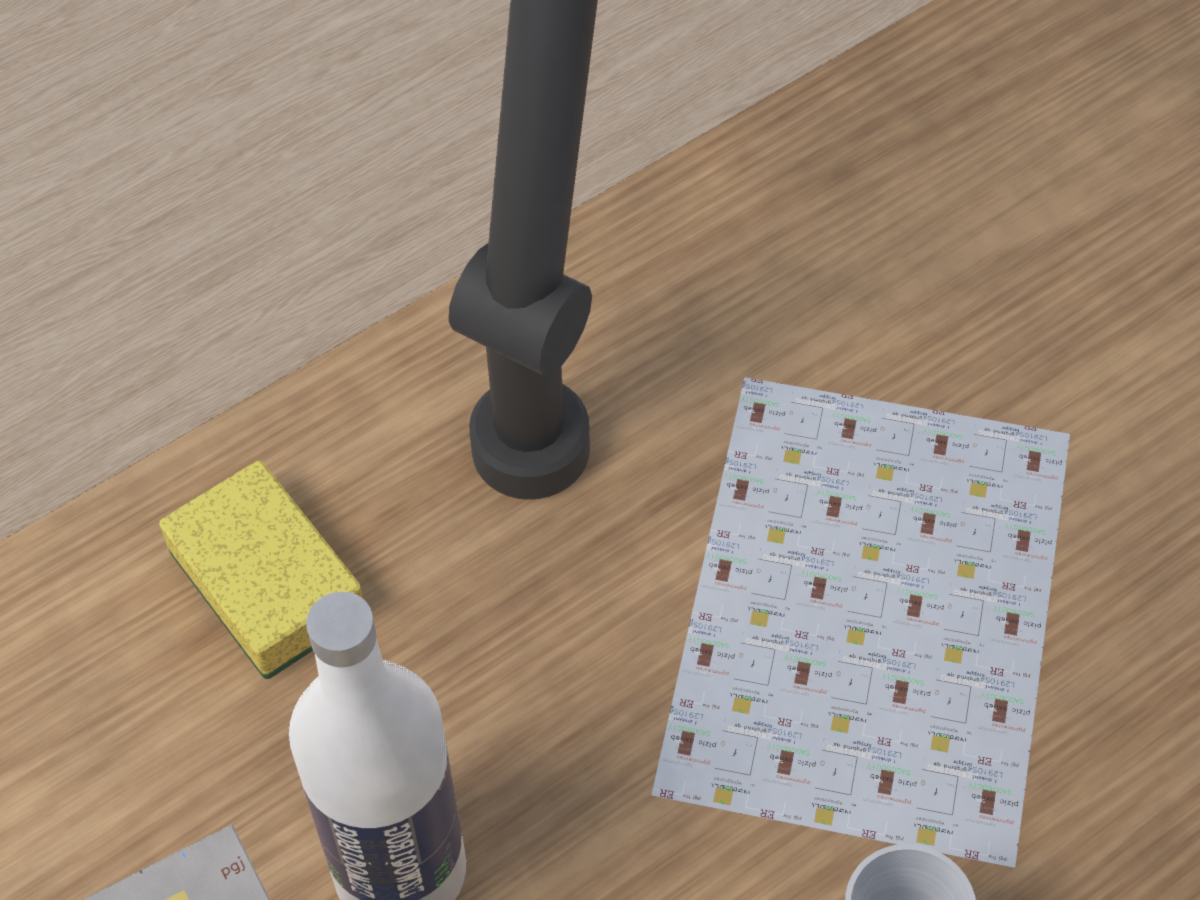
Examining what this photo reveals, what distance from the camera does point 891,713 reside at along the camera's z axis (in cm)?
129.4

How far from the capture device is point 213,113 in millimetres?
2498

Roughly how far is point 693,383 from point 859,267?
146 mm

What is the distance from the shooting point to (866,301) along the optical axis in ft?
4.767

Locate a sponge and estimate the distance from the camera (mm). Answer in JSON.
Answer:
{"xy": [256, 564], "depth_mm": 1310}

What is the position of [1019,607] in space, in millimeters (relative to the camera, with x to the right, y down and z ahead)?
(254, 95, 1330)

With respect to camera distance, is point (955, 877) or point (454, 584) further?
point (454, 584)

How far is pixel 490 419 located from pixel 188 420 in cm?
98.1

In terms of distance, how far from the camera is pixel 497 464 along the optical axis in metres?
1.350

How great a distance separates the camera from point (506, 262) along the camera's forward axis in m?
1.211

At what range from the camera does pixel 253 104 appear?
2505 mm

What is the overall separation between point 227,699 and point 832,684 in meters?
0.359

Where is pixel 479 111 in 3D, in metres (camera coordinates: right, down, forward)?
(-0.137, -0.384, 2.495)

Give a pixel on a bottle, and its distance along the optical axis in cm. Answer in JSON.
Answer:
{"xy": [375, 765], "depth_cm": 105.9}

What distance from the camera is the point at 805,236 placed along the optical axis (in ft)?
4.862

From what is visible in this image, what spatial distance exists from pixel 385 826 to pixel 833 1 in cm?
168.4

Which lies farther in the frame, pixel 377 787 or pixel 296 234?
pixel 296 234

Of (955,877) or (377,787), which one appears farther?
(955,877)

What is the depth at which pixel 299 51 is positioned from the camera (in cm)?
254.7
